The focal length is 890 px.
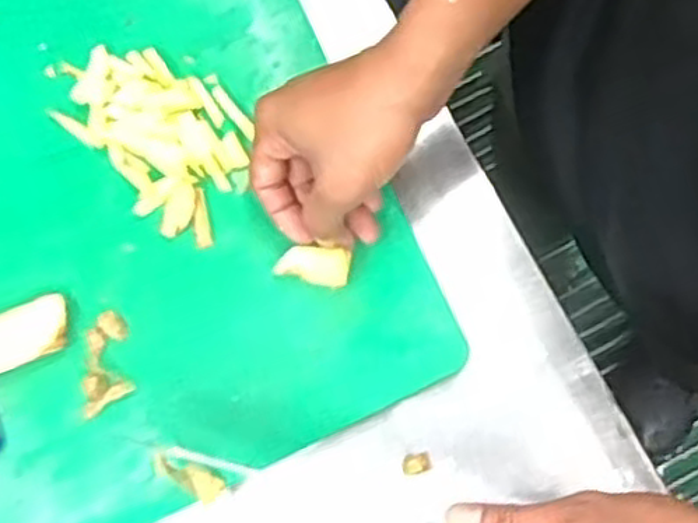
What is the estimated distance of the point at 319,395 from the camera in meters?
0.454

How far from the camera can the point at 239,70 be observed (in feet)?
1.632

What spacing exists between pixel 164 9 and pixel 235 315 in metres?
0.179

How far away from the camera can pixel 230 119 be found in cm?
48.9

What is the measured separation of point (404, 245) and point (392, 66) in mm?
109

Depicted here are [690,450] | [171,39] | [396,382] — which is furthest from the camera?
[690,450]

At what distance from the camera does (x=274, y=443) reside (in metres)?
0.455

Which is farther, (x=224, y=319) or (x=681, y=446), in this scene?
(x=681, y=446)

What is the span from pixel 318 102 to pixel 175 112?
0.110 m

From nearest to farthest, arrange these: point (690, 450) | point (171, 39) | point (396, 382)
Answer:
point (396, 382) → point (171, 39) → point (690, 450)

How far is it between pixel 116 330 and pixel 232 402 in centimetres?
7.0

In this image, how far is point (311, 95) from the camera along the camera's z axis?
407mm

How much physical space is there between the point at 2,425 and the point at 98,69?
0.193 m

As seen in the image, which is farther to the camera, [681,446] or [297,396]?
[681,446]

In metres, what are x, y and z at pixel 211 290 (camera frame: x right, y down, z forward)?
(-0.071, 0.015, 0.474)

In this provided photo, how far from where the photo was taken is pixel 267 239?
18.60 inches

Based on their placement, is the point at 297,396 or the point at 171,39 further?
the point at 171,39

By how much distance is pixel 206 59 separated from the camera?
499 millimetres

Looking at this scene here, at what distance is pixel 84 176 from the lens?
1.616 ft

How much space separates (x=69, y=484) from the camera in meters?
0.461

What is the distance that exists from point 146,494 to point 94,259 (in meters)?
0.124

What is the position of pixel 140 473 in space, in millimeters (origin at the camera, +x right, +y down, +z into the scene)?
(-103, 105, 461)

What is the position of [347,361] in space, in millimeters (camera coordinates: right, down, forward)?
(0, 50, 455)
